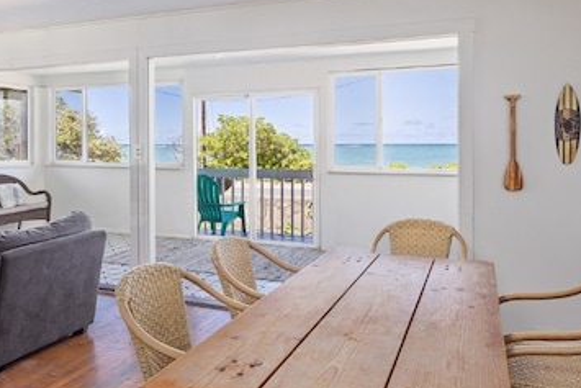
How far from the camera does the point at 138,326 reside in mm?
1675

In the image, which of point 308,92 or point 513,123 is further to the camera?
point 308,92

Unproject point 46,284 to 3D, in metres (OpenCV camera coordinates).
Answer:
(-1.50, 0.55, 3.17)

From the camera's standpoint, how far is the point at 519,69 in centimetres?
345

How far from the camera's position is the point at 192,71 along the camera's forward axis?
7.03 metres

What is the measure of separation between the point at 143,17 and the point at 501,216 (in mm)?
3154

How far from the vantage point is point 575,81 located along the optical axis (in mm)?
3358

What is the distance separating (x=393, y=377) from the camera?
1.34 m

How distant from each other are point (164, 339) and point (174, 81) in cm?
574

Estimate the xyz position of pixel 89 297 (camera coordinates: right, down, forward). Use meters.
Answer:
(-1.41, 0.72, 3.64)

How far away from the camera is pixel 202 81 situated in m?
7.00

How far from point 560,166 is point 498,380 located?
2452mm

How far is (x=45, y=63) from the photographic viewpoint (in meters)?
4.75

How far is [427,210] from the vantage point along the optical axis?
20.5 ft

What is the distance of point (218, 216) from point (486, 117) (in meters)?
4.07

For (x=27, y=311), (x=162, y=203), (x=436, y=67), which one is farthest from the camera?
(x=162, y=203)

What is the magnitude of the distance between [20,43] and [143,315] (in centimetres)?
402

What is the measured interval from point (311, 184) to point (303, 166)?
9.9 inches

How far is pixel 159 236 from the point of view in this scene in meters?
7.37

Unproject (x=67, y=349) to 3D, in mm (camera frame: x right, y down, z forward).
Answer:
(-1449, 1010, 3367)

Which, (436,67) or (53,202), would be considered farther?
(53,202)

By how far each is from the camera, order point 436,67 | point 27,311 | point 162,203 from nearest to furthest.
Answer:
1. point 27,311
2. point 436,67
3. point 162,203

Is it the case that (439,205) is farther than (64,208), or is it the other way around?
(64,208)
